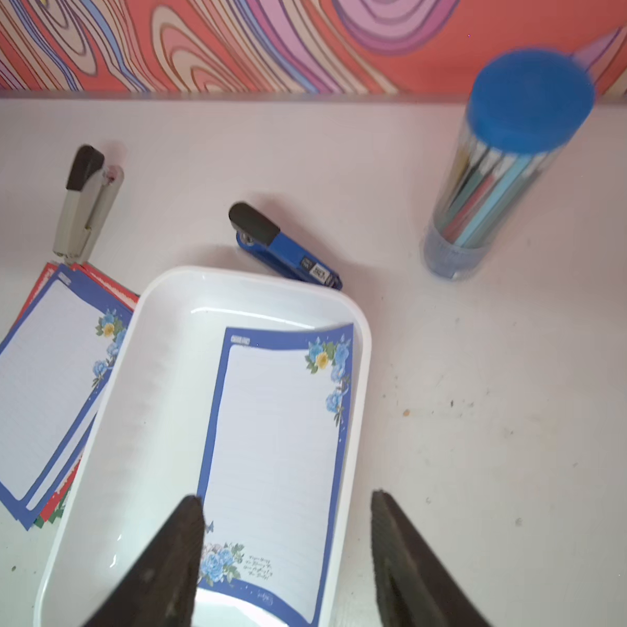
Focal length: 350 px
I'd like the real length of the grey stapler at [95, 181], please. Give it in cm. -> 14.8 centimeters.
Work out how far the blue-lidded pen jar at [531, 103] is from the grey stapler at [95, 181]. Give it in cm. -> 50.9 centimeters.
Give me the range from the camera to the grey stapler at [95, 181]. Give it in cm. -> 49.5 centimeters.
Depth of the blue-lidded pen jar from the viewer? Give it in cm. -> 21.8 centimeters.
